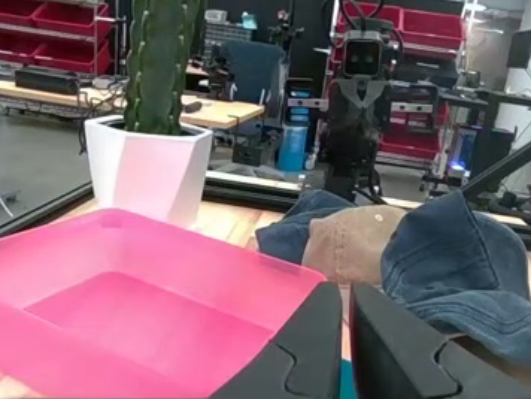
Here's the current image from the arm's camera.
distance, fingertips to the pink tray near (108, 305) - 39.5 centimeters
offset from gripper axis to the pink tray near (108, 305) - 19.3 centimeters to the left; 17.1 centimeters down
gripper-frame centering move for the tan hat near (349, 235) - 3.9 centimeters to the right; 13.1 centimeters down
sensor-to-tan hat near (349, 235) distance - 51.2 centimeters
